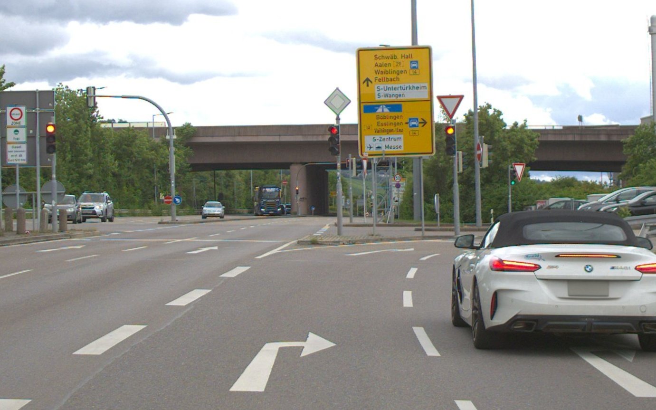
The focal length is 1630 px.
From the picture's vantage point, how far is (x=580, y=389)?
41.4ft

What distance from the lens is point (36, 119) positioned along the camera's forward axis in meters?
47.5

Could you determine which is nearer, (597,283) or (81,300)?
(597,283)

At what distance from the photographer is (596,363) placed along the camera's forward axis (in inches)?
574

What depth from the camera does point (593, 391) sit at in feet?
41.0

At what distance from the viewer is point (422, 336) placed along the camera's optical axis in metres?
16.8

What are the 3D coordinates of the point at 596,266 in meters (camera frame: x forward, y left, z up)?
(14.22, -2.33, -0.53)

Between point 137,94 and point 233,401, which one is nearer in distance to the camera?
point 233,401

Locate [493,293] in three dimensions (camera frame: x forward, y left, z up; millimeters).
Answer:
(15182, -1538, -818)

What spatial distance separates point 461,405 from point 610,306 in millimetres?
3093

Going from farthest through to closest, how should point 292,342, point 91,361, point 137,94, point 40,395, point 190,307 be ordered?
point 137,94 > point 190,307 > point 292,342 > point 91,361 > point 40,395

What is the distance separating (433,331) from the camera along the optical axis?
56.5ft

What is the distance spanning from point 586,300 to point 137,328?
508 centimetres

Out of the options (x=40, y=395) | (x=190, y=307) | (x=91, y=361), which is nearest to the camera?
(x=40, y=395)

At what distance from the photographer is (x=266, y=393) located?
12.0 meters

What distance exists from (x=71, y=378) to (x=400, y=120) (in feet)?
119

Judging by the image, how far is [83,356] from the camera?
1419 centimetres

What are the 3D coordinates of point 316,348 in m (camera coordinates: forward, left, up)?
(15.38, 0.11, -1.34)

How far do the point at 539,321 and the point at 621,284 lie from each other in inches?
30.4

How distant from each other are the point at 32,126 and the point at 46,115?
2.70m

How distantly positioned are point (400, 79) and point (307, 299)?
27.3m

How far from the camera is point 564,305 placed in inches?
557

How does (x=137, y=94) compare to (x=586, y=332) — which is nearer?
(x=586, y=332)
